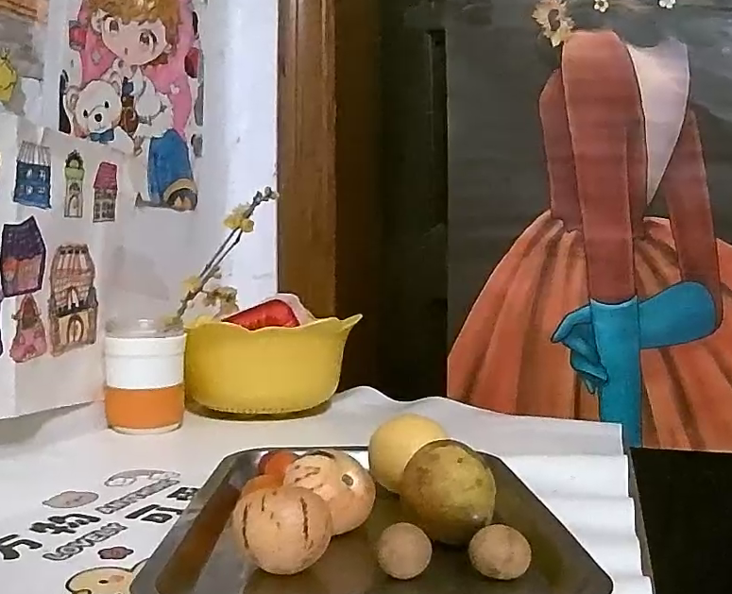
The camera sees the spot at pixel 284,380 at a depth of 71.1 cm.
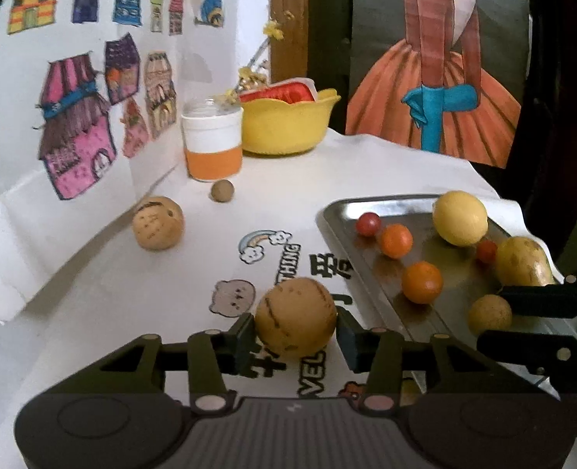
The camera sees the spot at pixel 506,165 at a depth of 77.3 cm.
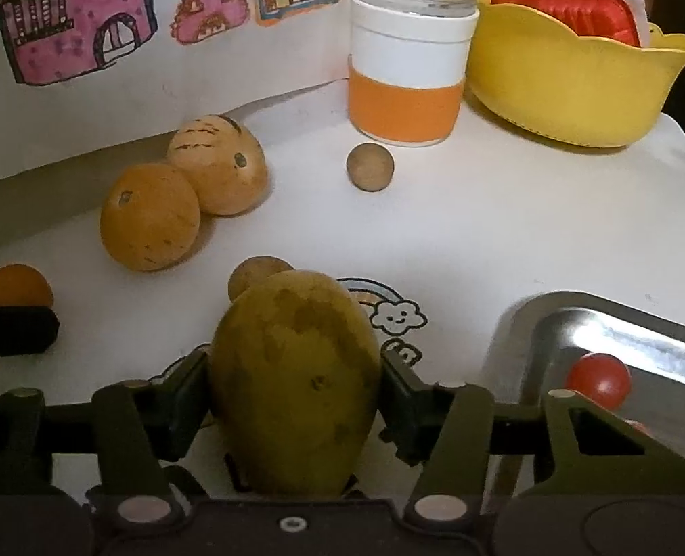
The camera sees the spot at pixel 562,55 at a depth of 27.6 cm.
